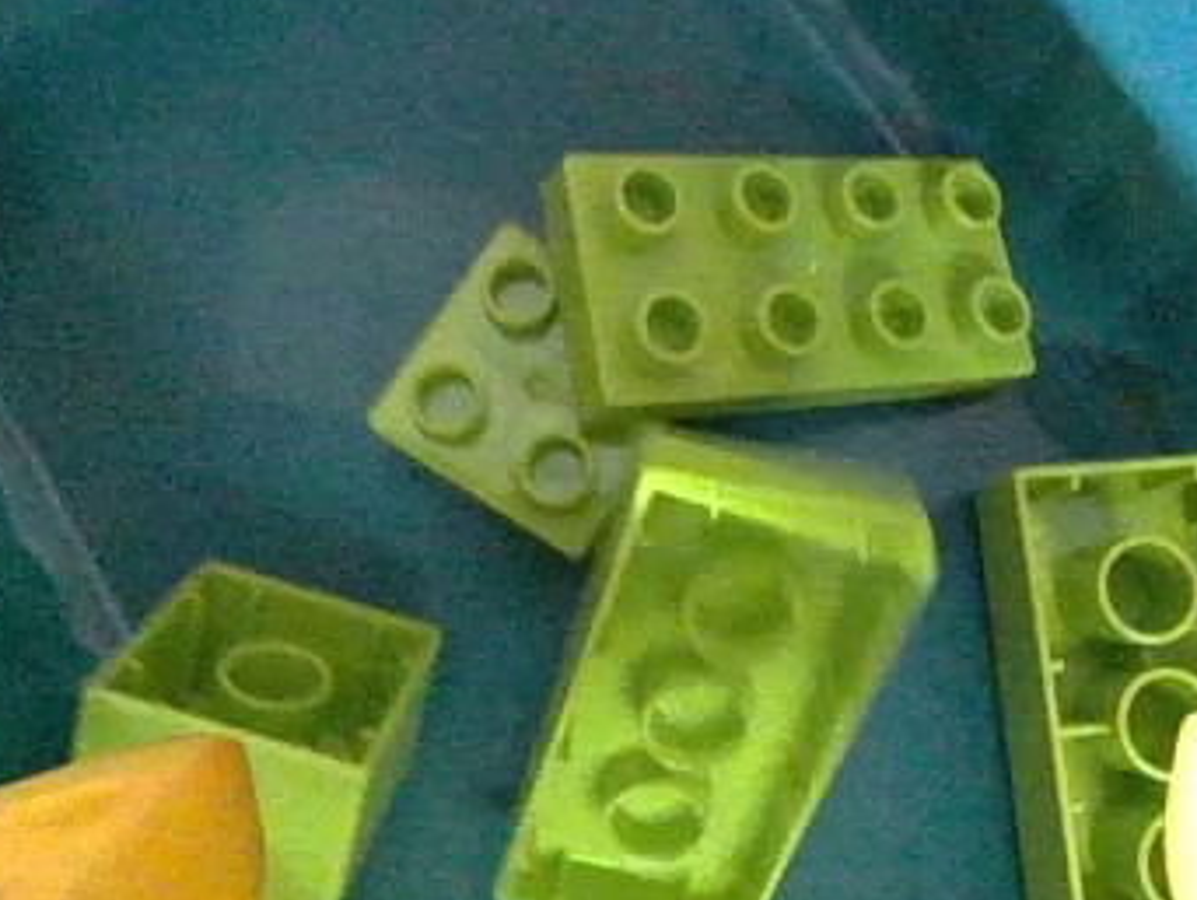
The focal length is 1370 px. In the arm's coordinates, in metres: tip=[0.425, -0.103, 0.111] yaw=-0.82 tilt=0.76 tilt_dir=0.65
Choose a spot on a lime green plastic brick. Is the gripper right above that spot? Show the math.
Lime green plastic brick: at (764, 576)
Going straight down, the gripper lands at: (664, 771)
Error right in the picture ~ 0.011 m
Error up in the picture ~ 0.019 m
Picture right, in the arm's axes = (cos(yaw), sin(yaw)) = (cos(-0.82), sin(-0.82)) = (0.682, -0.731)
Picture up, in the arm's axes = (-sin(yaw), cos(yaw)) = (0.731, 0.682)
Move = error right * picture right + error up * picture up = 0.011 * (0.682, -0.731) + 0.019 * (0.731, 0.682) = (0.021, 0.005) m
Goal = tip + move = (0.425, -0.103) + (0.021, 0.005) = (0.446, -0.098) m
Length of the move = sqrt(0.021**2 + 0.005**2) = 0.022 m
Lined up (within 0.02 m)? 0.022 >= 0.02, so no
